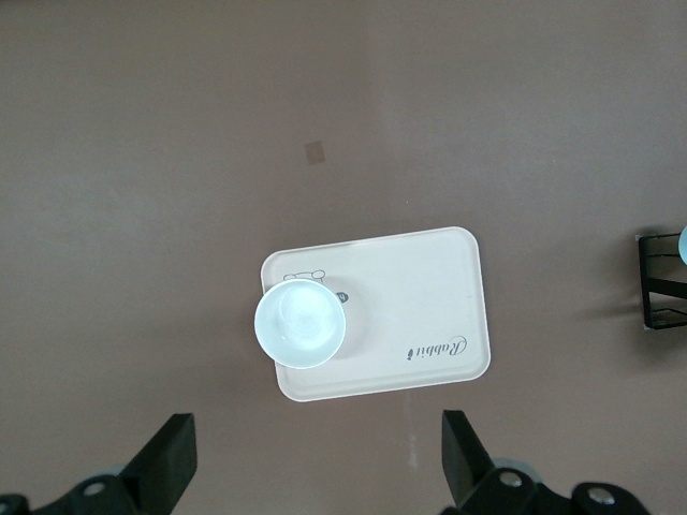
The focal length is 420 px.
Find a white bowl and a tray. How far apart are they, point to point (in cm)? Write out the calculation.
White bowl: at (301, 323), depth ≈ 58.0 cm
Tray: at (429, 268), depth ≈ 58.2 cm
Difference in the image plane ≈ 19.5 cm
Depth difference = 58.2 - 58.0 = 0.2 cm
Total distance = √(difference in the image plane² + depth difference²) = √(19.5² + 0.2²) = 19.5 cm
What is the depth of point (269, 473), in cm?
61.2
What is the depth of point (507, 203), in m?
0.575
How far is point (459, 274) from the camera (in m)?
0.581
